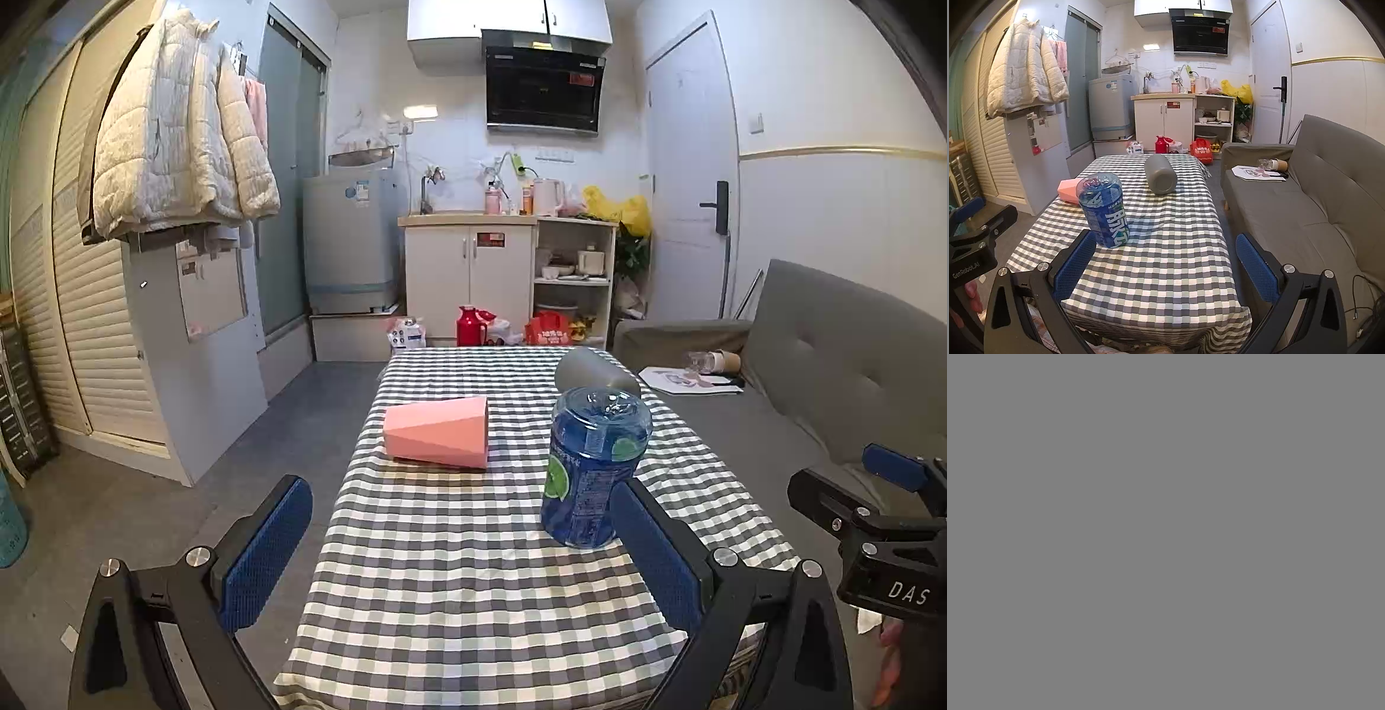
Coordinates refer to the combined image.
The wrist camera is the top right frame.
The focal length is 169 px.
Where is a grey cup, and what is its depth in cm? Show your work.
Position in the image: (1160, 174)
Endpoints: (1146, 178), (1174, 169)
Apparent span = sqrt((1174 - 1146)^2 + (178 - 169)^2) = 29 px
Real span ≈ 6.6 cm
Distance from the camera = focal length * real span / apparent span = 169 * 6.6 / 29 = 38.5 cm
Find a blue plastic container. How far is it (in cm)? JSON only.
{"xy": [1104, 209], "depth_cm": 22.4}
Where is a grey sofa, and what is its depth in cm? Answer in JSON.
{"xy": [1303, 204], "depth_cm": 65.5}
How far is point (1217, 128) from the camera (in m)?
2.058
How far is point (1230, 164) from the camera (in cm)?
108.7
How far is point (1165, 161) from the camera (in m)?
0.418
